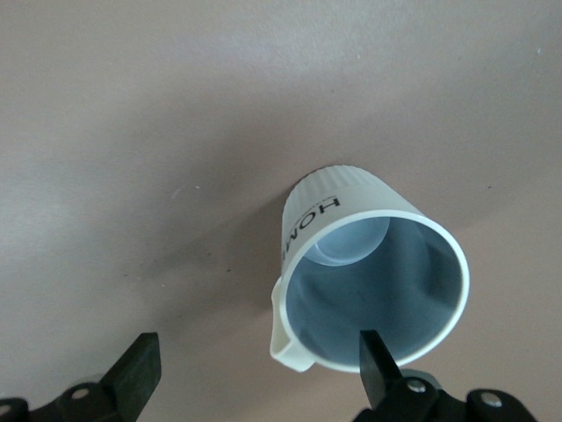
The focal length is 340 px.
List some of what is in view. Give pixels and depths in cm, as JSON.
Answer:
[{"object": "cup", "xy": [369, 281], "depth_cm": 21.5}]

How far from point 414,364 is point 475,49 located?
0.238 meters

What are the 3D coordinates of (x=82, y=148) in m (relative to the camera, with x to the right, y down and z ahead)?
(-0.128, -0.041, 0.214)

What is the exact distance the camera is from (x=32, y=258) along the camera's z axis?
24.3cm

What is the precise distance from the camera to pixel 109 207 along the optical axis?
22.9 cm

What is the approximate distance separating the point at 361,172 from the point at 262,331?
14.8 cm

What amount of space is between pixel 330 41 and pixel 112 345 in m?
0.274

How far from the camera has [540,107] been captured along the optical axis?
0.208 m

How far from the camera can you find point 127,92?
203mm

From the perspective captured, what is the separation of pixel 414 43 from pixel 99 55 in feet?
0.598

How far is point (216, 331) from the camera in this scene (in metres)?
0.267

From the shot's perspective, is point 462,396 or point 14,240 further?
point 462,396

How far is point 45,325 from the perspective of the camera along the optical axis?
0.867ft

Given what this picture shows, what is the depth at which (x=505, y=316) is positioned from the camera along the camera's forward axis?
0.868ft

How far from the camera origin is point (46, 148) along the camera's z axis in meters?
0.214

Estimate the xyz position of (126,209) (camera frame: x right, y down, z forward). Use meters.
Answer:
(-0.106, -0.002, 0.230)

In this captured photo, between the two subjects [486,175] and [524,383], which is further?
[524,383]
